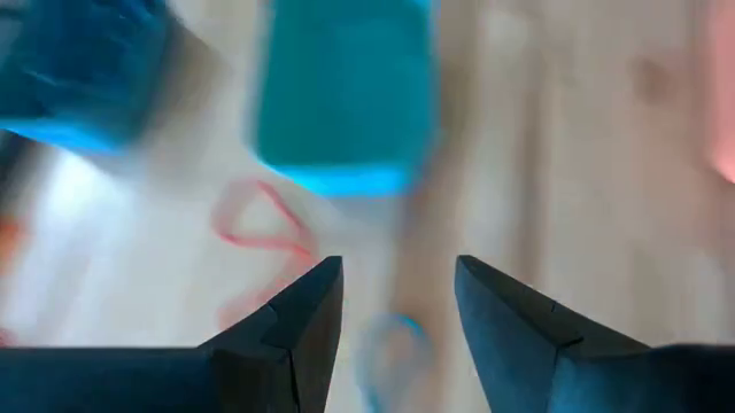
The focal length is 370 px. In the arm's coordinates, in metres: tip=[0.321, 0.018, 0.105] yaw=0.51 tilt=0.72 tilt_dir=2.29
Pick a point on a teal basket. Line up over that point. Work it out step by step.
Teal basket: pixel (346, 133)
Where the gripper would land: (425, 310)
Offset right in the picture ≈ -0.047 m
Offset up in the picture ≈ 0.118 m
Picture right, in the arm's axes = (cos(yaw), sin(yaw)) = (cos(0.51), sin(0.51)) = (0.873, 0.488)
Picture up, in the arm's axes = (-sin(yaw), cos(yaw)) = (-0.488, 0.873)
Move = offset right × picture right + offset up × picture up = -0.047 × (0.873, 0.488) + 0.118 × (-0.488, 0.873) = (-0.099, 0.080) m
Target = tip + move = (0.321, 0.018) + (-0.099, 0.080) = (0.222, 0.098) m
Distance to move = √((-0.099)² + 0.080²) = 0.127 m
Already lined up (within 0.02 m)? 0.127 ≥ 0.02, so no
